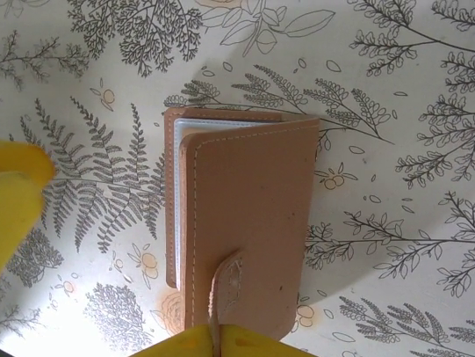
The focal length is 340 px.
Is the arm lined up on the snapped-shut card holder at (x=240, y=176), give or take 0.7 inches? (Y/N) N.
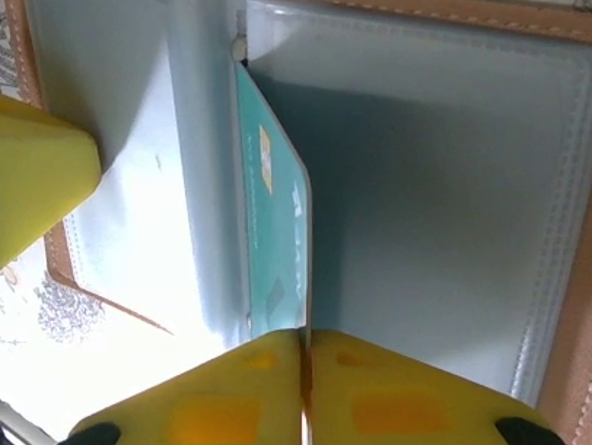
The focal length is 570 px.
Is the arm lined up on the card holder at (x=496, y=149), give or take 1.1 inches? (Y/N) N.
